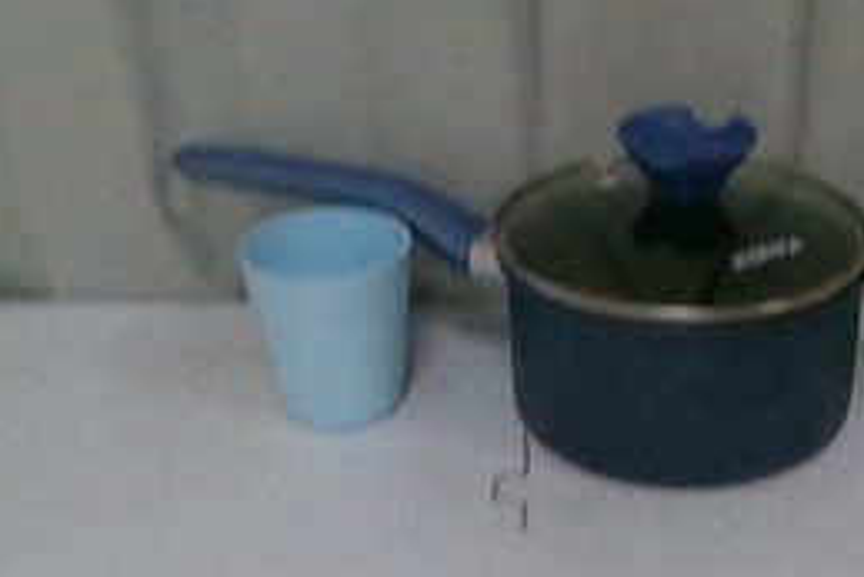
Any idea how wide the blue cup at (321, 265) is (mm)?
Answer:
63 millimeters
